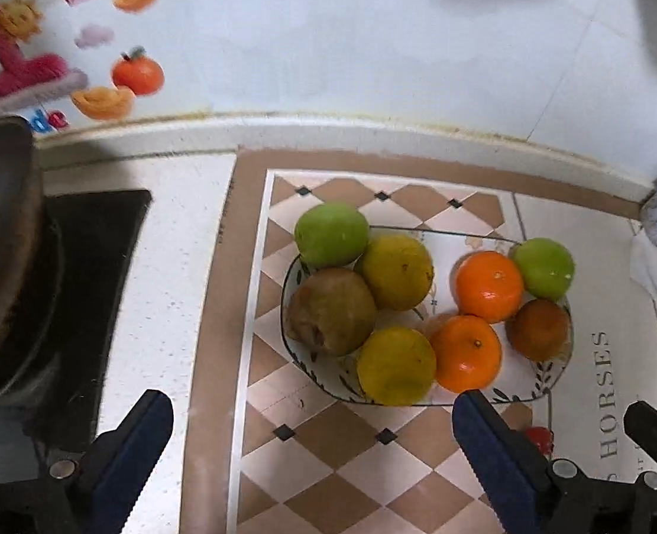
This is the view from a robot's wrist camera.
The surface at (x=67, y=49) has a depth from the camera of 26 centimetres.
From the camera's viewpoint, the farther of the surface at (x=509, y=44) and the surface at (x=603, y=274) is the surface at (x=603, y=274).
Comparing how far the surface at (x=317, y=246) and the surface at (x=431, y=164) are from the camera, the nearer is the surface at (x=317, y=246).
